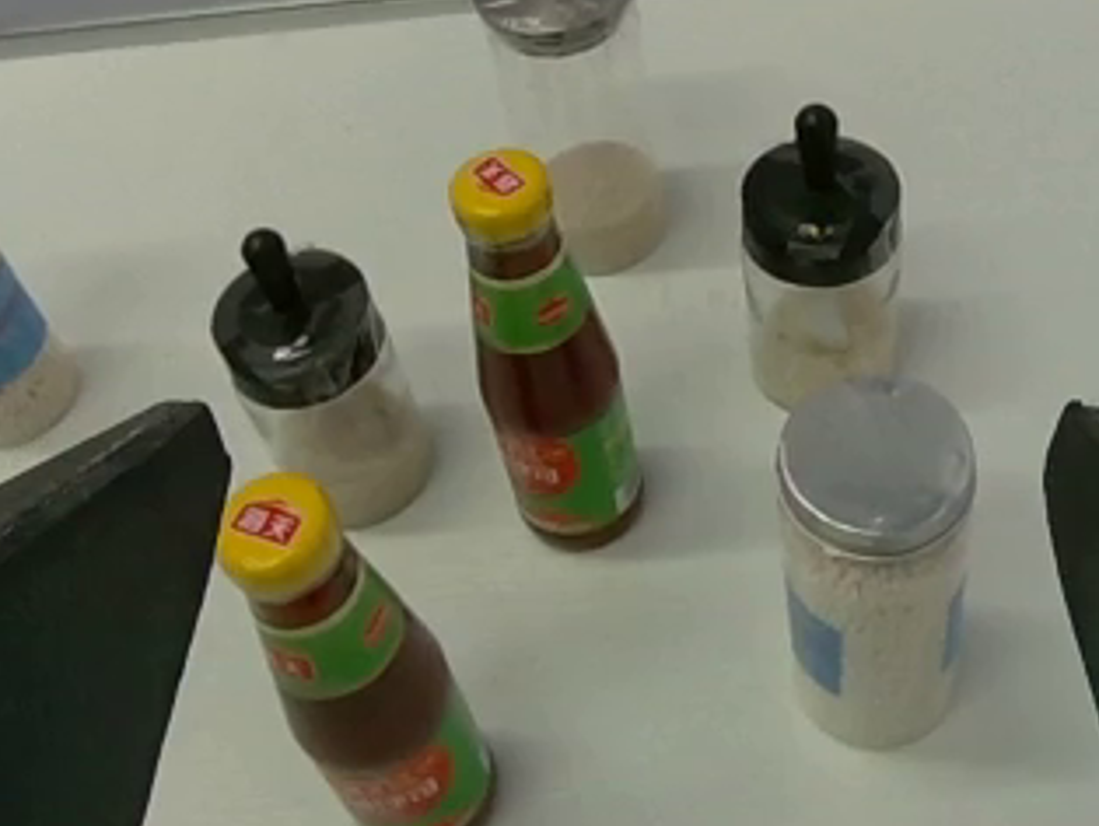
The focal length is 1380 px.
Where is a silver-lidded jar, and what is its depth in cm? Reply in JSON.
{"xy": [873, 554], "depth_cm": 39.2}
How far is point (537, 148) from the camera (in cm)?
61.7
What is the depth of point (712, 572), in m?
0.547
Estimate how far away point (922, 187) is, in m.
0.674
